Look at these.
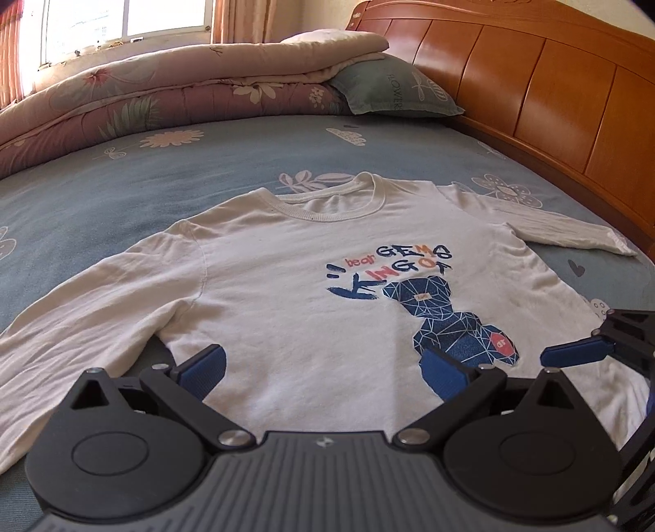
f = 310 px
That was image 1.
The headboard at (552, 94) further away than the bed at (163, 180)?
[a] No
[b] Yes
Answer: b
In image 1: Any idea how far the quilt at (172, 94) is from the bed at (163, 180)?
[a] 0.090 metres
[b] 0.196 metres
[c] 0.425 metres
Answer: c
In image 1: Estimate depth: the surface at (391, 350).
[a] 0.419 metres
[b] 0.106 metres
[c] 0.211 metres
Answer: c
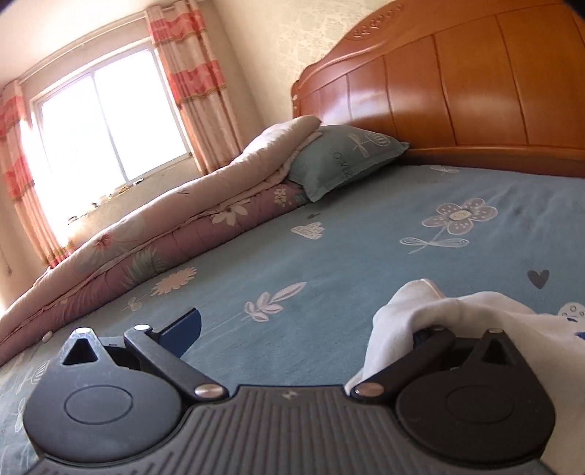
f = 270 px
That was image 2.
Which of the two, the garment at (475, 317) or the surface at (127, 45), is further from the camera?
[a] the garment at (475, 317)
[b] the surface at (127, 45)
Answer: b
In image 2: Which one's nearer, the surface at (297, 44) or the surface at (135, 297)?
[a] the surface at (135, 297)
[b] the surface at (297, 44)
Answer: a
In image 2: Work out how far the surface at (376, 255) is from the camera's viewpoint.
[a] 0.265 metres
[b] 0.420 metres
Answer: b
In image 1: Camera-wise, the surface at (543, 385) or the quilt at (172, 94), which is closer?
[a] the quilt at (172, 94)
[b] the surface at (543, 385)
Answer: b
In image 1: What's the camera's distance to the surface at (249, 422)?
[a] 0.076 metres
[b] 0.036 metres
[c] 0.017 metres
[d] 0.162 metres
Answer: d
